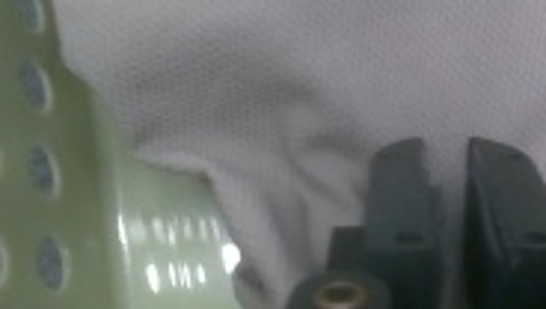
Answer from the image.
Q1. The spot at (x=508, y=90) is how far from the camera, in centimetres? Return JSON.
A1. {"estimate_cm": 11.5}

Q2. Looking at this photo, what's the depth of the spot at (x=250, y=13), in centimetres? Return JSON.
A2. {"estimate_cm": 11.4}

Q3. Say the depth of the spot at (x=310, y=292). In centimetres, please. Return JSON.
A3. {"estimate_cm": 7.1}

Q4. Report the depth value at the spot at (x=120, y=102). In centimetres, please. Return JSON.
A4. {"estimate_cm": 12.2}

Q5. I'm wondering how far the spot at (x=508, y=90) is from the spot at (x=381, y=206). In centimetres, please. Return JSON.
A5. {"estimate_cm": 4.5}

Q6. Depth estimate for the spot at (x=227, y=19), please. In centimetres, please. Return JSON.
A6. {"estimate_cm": 11.4}

